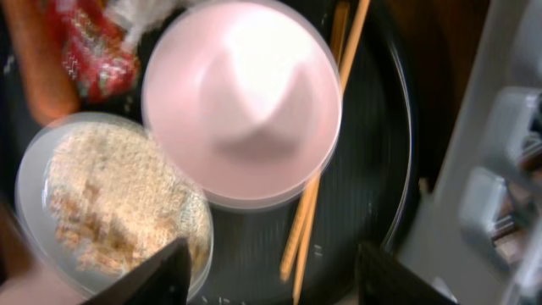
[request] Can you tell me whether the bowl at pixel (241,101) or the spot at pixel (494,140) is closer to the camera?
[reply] the spot at pixel (494,140)
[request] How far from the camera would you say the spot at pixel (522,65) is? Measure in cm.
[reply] 12.2 centimetres
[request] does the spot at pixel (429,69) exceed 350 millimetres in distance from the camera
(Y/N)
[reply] N
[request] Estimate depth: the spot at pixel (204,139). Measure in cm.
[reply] 20.3 centimetres
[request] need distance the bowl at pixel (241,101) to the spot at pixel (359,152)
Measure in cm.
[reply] 9.8 centimetres
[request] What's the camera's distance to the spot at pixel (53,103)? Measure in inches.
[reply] 8.4 inches
